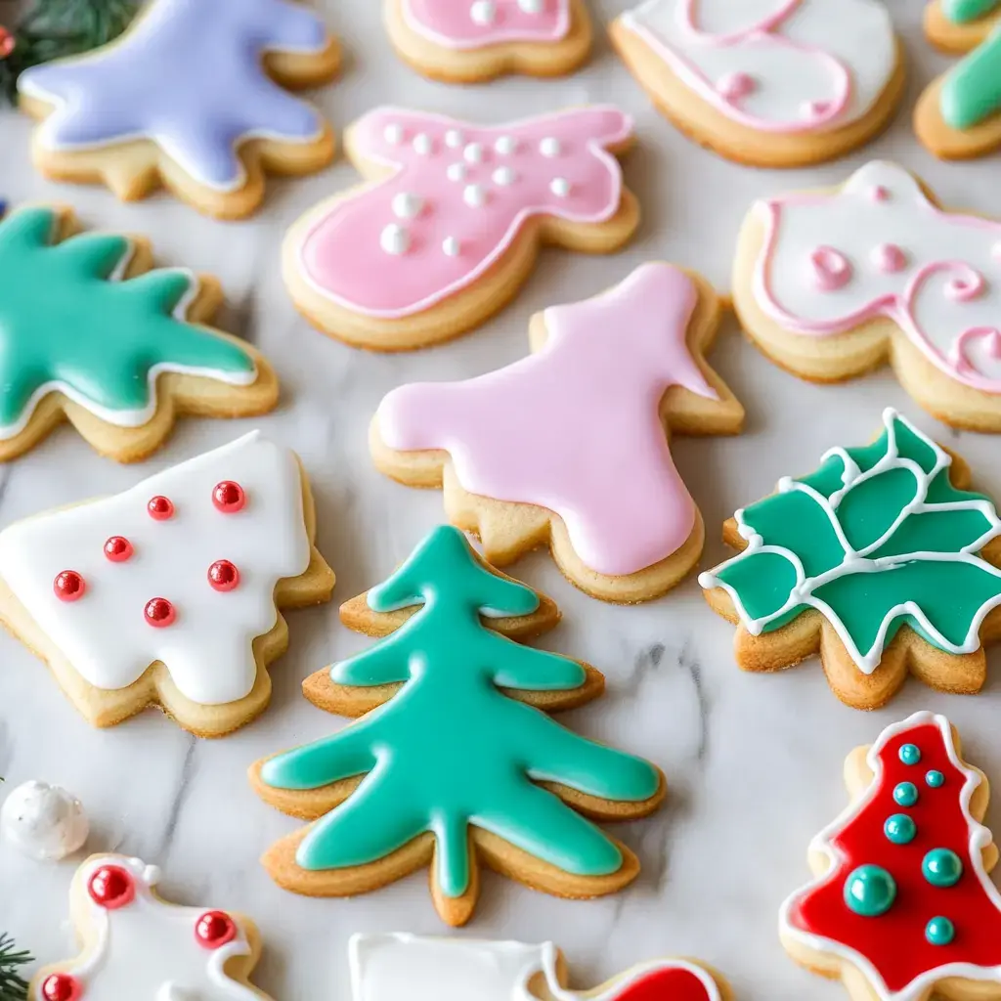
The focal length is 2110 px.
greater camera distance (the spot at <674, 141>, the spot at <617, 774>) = The spot at <674, 141>
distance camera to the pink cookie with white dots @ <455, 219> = 48.0 centimetres
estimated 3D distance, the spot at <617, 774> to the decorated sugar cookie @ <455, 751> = 3.2 centimetres
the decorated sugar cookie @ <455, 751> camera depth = 41.9 centimetres
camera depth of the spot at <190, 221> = 49.5 centimetres
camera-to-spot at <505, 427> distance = 45.2 centimetres
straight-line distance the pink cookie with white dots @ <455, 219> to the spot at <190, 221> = 6.4 centimetres
